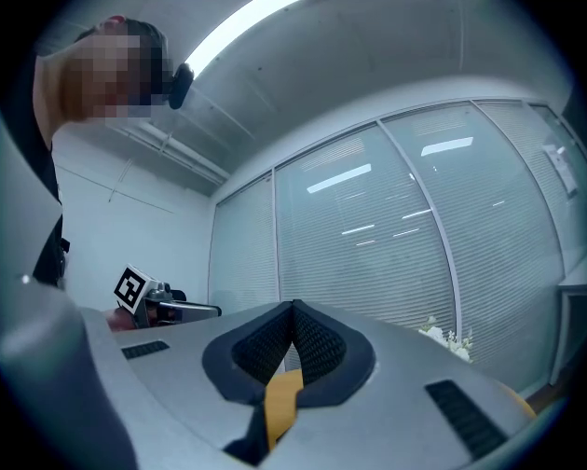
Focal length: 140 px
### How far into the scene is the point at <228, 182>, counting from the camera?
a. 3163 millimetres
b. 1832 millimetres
b

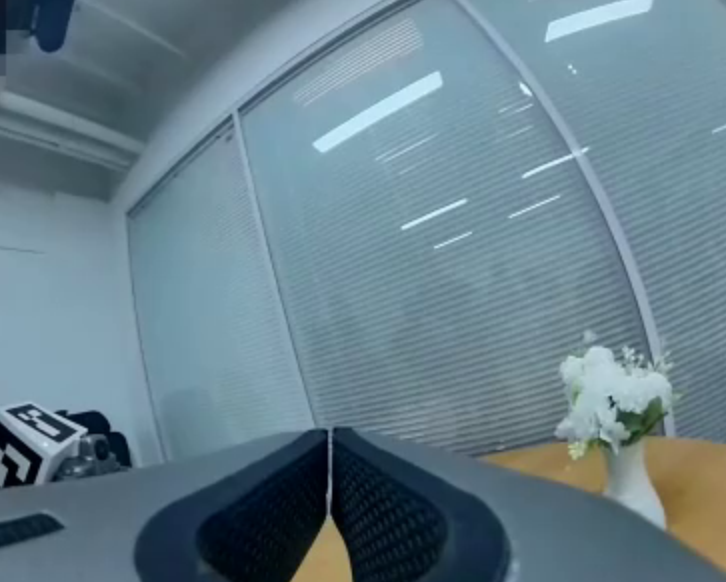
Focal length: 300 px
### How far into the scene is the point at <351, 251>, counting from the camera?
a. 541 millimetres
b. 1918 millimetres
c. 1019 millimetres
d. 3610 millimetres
c

